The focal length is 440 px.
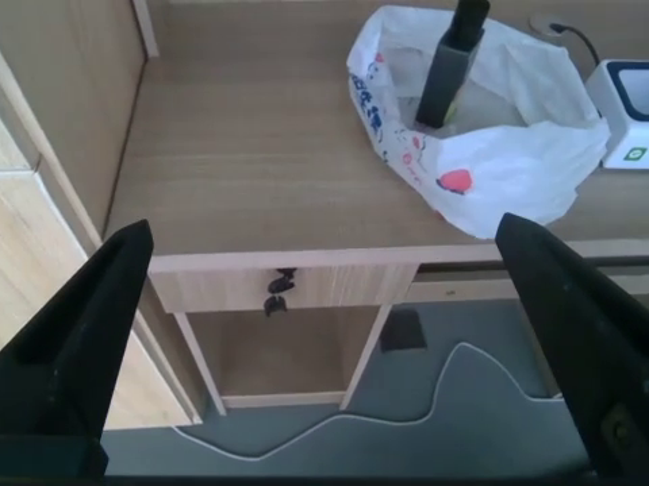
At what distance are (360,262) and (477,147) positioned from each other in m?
0.149

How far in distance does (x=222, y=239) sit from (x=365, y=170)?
17.6cm

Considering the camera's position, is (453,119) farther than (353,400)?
No

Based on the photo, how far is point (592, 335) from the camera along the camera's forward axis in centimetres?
9.5

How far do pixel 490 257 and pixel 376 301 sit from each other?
0.481 feet

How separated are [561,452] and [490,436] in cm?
15.8

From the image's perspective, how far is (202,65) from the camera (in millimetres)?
580

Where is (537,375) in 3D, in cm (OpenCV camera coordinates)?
(52.6, 33.1, 114.7)

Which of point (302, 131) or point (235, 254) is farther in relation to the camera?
point (302, 131)

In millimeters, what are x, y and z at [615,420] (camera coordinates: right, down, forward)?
(55, 34, 88)

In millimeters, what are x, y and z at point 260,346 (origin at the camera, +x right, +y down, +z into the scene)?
(-137, 225, 955)

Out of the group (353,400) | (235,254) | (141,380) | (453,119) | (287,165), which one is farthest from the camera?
(353,400)

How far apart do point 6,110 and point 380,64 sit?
1.290 ft

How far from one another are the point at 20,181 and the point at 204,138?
0.218m

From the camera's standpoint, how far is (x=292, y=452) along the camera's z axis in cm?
95.8

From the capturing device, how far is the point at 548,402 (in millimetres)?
1105

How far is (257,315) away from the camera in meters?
0.997

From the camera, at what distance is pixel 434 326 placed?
1194 mm

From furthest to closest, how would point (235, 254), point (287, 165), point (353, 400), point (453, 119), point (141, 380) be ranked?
point (353, 400) → point (141, 380) → point (453, 119) → point (287, 165) → point (235, 254)

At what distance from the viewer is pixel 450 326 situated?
3.936ft

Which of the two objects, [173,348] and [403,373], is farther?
[403,373]

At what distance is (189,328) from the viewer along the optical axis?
1.971 ft

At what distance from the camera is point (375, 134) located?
0.470 meters
